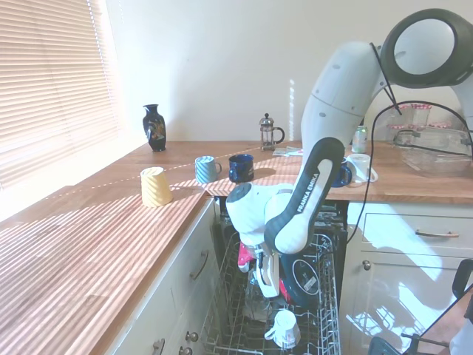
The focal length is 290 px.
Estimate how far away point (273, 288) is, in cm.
67.8
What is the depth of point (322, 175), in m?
0.53
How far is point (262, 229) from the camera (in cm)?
68.3
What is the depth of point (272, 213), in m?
0.61
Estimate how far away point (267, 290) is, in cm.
68.3
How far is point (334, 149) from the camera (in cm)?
51.8
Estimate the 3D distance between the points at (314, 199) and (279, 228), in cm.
8.8
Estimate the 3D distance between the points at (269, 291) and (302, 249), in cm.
16.5
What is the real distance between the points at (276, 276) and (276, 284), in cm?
2.1
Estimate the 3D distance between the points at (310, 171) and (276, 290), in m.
0.32
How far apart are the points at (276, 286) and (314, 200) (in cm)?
26.5
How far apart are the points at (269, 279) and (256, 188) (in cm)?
21.0
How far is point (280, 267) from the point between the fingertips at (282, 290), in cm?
6.2
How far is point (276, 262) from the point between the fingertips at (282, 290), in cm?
11.4
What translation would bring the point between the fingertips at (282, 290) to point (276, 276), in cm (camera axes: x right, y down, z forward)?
-3.3, -7.5, -10.6
